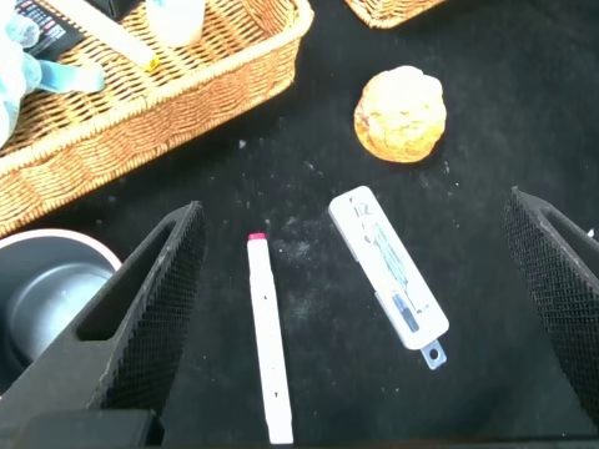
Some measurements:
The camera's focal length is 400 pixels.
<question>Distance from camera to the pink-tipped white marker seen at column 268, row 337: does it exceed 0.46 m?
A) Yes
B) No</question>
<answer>B)</answer>
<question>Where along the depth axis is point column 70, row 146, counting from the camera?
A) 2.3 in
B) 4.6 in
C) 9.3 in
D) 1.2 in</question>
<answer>C)</answer>
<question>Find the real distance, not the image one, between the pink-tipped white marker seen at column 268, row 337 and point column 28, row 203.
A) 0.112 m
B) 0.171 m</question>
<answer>B)</answer>
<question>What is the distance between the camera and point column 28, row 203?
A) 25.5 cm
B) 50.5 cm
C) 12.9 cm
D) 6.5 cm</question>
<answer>A)</answer>
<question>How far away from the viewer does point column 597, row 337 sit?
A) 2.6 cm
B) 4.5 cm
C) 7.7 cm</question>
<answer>C)</answer>
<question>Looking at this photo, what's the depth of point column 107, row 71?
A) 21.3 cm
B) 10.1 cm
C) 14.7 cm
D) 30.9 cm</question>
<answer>D)</answer>
